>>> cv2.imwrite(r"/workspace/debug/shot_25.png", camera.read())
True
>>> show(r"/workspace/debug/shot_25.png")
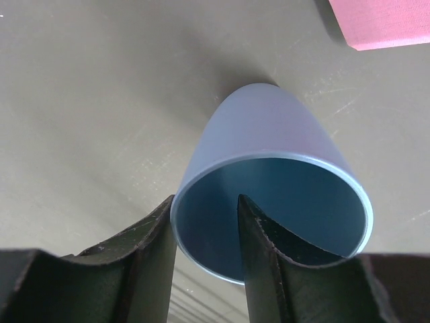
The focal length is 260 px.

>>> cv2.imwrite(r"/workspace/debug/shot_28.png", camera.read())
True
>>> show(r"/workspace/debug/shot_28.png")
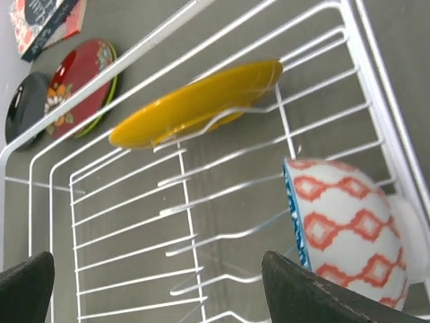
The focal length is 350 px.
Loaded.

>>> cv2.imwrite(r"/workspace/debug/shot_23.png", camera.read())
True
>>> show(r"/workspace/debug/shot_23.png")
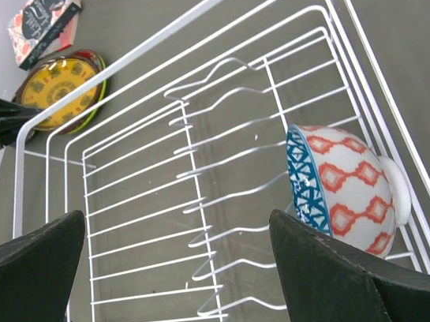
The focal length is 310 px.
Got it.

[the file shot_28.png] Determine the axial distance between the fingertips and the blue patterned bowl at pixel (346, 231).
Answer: 0.6 in
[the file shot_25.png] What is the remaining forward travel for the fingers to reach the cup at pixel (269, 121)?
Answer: 0.3 in
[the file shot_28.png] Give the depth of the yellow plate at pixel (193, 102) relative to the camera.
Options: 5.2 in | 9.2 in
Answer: 9.2 in
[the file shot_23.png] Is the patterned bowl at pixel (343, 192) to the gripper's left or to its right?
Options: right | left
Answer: right
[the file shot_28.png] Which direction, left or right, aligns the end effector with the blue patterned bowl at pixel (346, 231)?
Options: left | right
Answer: right
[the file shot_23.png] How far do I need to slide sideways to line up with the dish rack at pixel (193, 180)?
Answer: Right by 0.6 in
